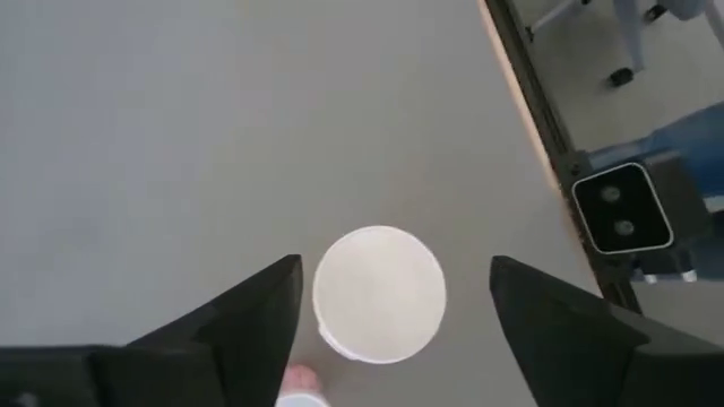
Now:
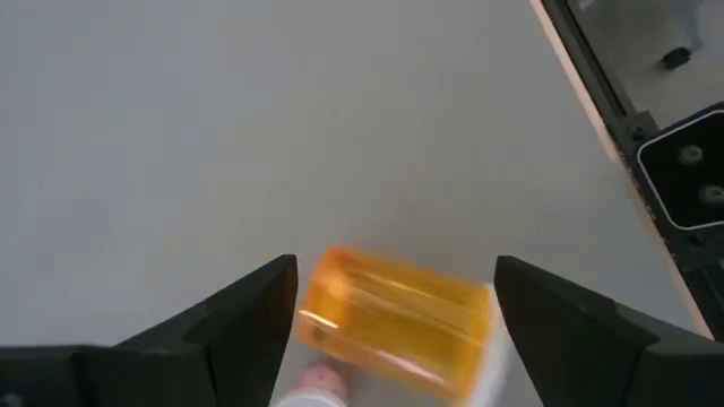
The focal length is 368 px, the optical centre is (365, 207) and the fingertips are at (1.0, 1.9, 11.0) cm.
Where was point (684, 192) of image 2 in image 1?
[605, 223]
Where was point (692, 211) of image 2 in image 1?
[610, 239]
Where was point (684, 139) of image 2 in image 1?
[608, 181]
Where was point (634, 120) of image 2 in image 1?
[572, 157]
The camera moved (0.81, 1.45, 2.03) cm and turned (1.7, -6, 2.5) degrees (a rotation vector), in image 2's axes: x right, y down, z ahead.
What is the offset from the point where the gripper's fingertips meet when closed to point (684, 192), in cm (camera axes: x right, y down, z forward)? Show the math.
Same point in image 1: (605, 223)
Lens distortion: small
With the camera's turn undone = (605, 223) rotated by (-1.7, 6, -2.5) degrees = (665, 223)
Disparity in y = 223 - 192 = 31 px
Pixels from centre = 223 - 207 = 16 px
Depth = (focal length * move down - pixels from centre * move ahead) / disparity = (368 * 1.45 - 16 * 2.03) / 31 = (533.6 - 32.48) / 31 = 501.12 / 31 = 16.2 cm
Right of the camera ~ 14.3 cm
Down from the camera ~ -0.6 cm
From the fingertips = (right, down, depth) - fingertips = (14.3, -0.6, 16.2) - (1.0, 1.9, 11.0) = (13.3, -2.5, 5.2) cm
Between the fingers? no
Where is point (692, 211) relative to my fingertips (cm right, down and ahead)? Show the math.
Same point in image 1: (610, 239)
Lens distortion: small
With the camera's turn undone = (610, 239) rotated by (-1.7, 6, -2.5) degrees = (672, 241)
Disparity in y = 241 - 211 = 30 px
Pixels from centre = 241 - 207 = 34 px
Depth = (focal length * move down - pixels from centre * move ahead) / disparity = (368 * 1.45 - 34 * 2.03) / 30 = (533.6 - 69.02) / 30 = 464.58 / 30 = 15.5 cm
Right of the camera ~ 14.0 cm
Down from the camera ~ 0.2 cm
From the fingertips = (right, down, depth) - fingertips = (14.0, 0.2, 15.5) - (1.0, 1.9, 11.0) = (13.0, -1.7, 4.5) cm
Between the fingers? no
